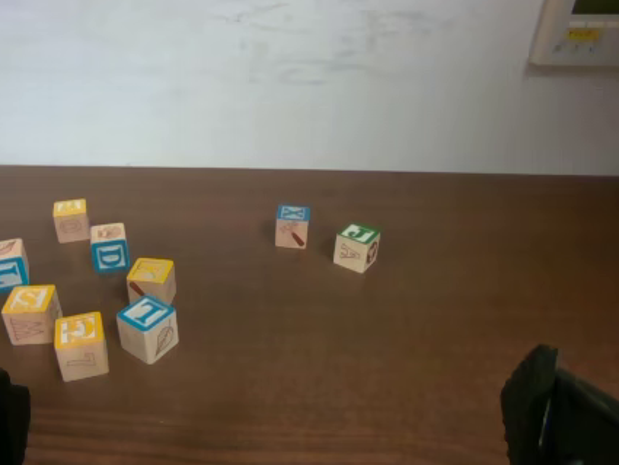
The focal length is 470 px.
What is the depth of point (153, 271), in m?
0.372
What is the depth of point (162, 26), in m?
0.555
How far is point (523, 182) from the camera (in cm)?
60.6
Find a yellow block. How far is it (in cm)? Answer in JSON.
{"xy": [79, 328], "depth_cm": 31.5}
